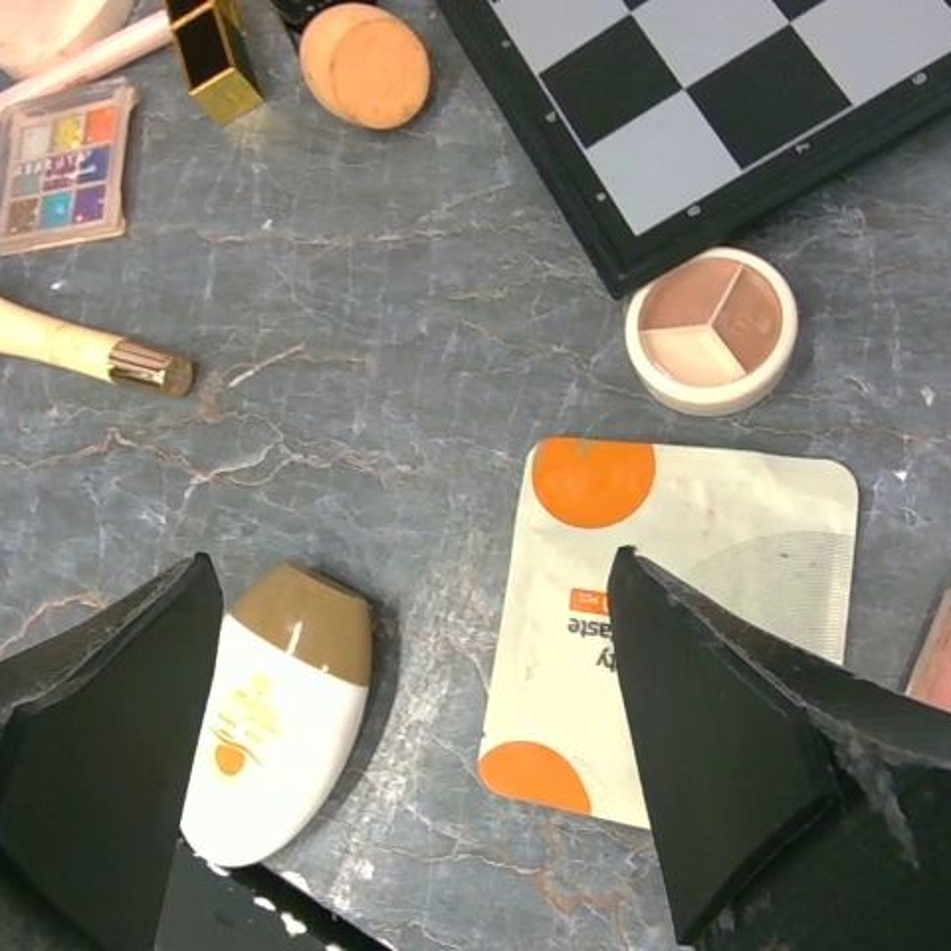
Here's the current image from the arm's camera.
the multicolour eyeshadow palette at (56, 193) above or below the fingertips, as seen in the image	above
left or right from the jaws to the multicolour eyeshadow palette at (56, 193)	left
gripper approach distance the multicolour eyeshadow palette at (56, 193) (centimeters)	25.5
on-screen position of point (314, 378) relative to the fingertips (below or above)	above
